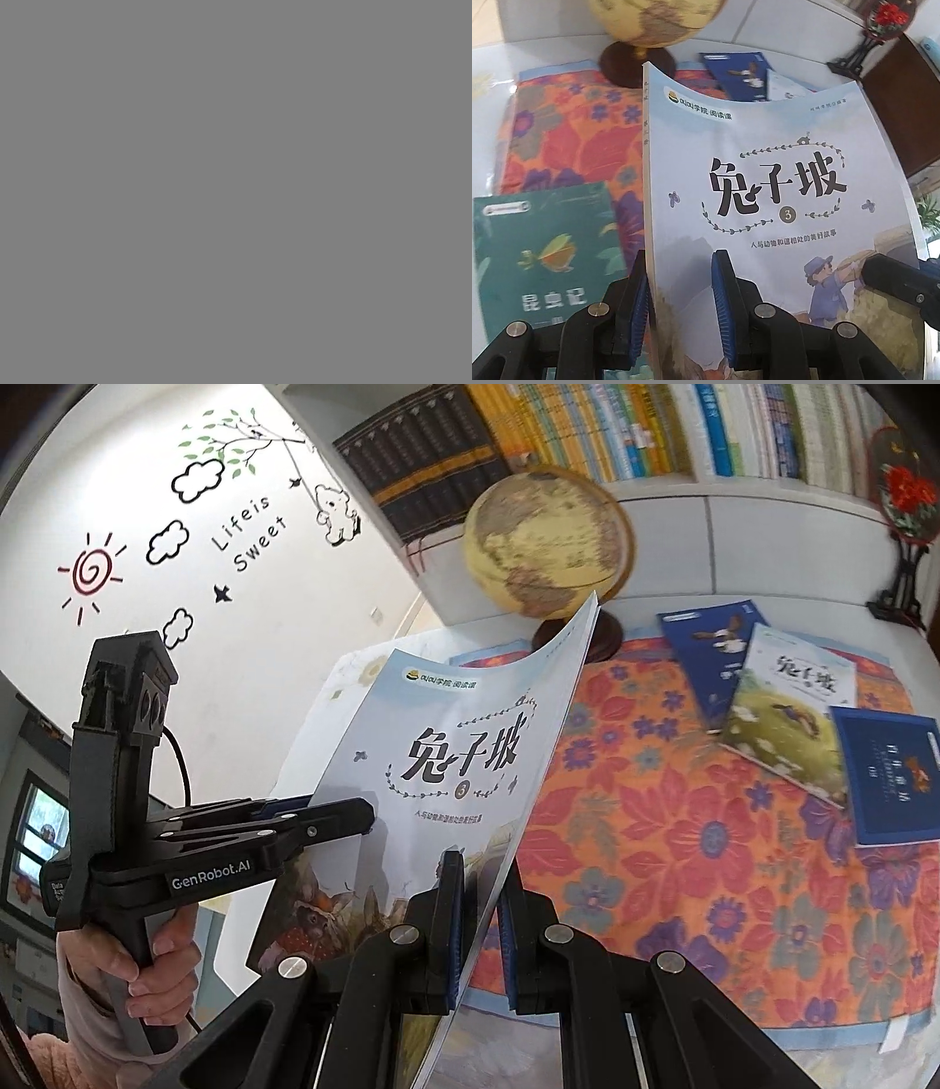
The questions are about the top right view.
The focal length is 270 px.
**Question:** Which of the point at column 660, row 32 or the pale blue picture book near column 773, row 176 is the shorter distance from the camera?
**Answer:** pale blue picture book near column 773, row 176

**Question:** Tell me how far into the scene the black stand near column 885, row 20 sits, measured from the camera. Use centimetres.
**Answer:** 52.5

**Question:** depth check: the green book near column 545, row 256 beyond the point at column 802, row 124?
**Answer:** Yes

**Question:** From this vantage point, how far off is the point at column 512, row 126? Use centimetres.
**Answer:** 30.9

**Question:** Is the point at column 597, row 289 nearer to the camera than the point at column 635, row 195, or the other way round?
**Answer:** point at column 597, row 289

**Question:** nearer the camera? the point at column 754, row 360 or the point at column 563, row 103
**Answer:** point at column 754, row 360

